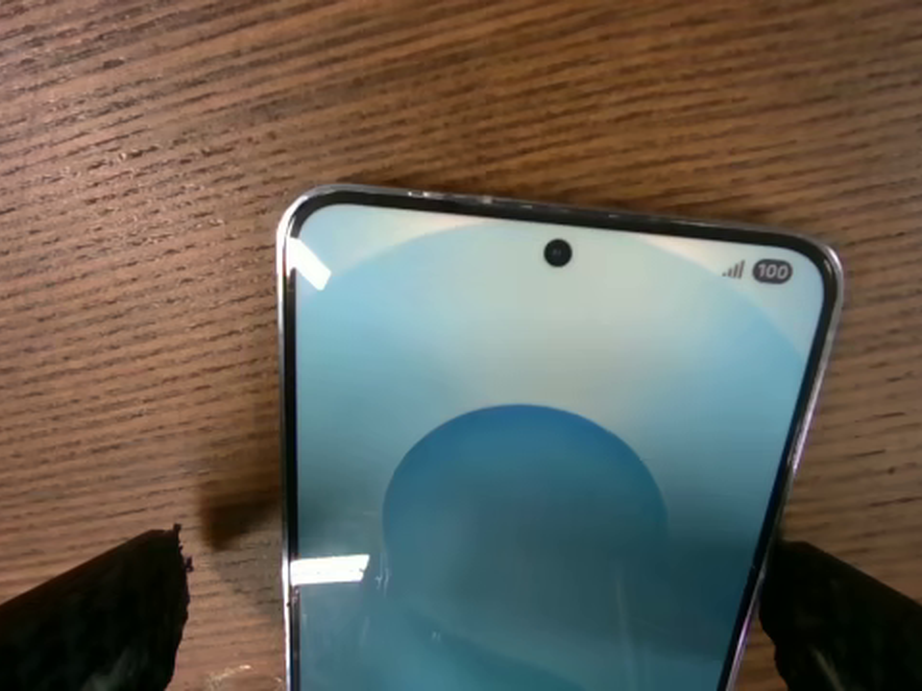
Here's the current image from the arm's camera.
If I'm the end effector, what's the offset to the phone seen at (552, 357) from my fingertips? (Unit: millimetres) A rough figure will do.
Answer: right 10, up 33 and forward 6
